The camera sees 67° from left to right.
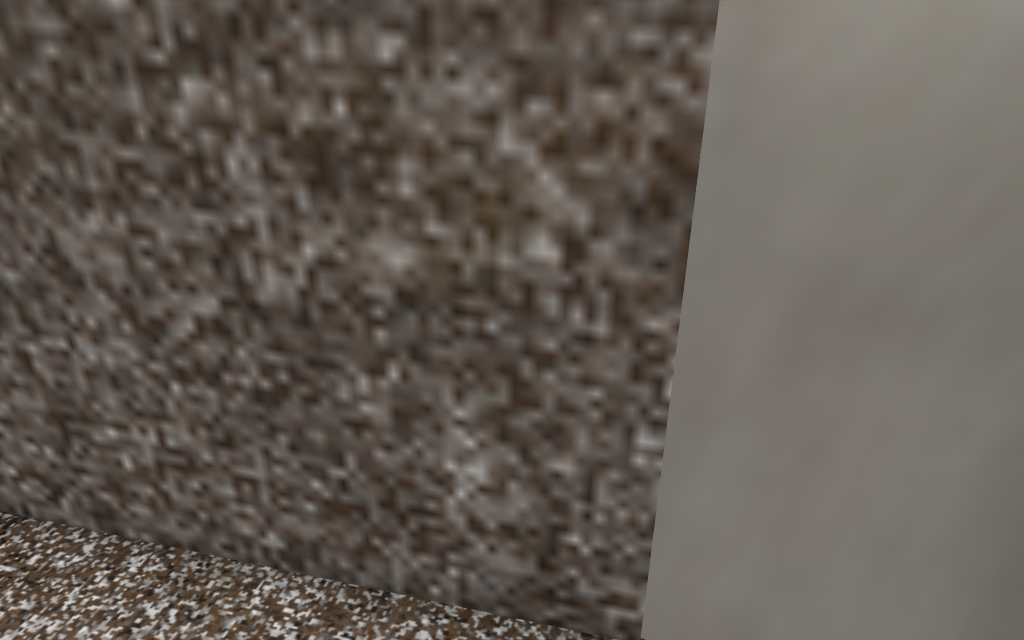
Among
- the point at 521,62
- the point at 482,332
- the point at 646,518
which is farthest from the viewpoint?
the point at 646,518

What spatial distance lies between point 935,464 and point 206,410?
0.995m

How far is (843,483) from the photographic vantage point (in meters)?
1.140

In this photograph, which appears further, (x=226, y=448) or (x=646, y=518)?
(x=226, y=448)

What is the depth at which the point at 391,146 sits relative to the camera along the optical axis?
1.325 ft

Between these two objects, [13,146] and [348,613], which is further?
[348,613]

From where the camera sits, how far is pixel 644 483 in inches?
18.01

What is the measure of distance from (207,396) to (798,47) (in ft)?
2.494

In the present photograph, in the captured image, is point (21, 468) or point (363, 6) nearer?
point (363, 6)

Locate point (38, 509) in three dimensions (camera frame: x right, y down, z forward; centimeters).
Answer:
(-37.3, 14.9, 61.0)

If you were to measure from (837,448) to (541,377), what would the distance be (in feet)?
2.712

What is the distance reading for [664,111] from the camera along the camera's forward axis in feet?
1.190

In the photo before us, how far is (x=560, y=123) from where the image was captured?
377mm

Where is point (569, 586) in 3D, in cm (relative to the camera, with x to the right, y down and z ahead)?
(3.8, 17.5, 50.8)

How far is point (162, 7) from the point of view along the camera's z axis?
1.317ft

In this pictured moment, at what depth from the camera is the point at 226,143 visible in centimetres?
42.7

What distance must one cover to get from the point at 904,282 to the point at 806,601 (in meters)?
0.565

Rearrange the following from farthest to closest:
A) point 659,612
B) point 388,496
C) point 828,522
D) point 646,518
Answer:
point 659,612 → point 828,522 → point 388,496 → point 646,518

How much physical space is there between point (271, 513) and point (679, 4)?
42.1cm

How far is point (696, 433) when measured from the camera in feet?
3.818

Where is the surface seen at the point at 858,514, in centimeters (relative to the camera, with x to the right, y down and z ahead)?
(51.8, 29.0, 115.6)

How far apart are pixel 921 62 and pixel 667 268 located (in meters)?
0.675

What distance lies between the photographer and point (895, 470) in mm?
1110
